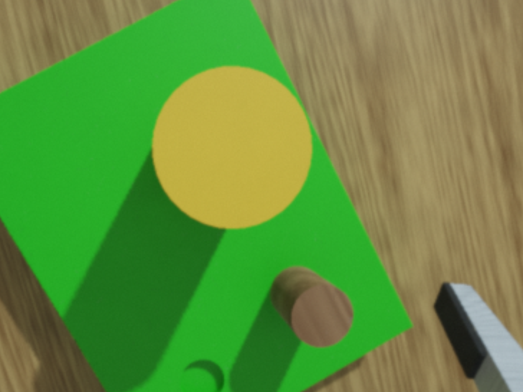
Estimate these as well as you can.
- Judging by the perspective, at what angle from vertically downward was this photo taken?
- 12°
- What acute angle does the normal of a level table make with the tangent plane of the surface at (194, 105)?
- 90°
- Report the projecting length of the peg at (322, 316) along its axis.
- 0.032 meters
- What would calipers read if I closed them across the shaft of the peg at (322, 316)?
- 0.022 meters
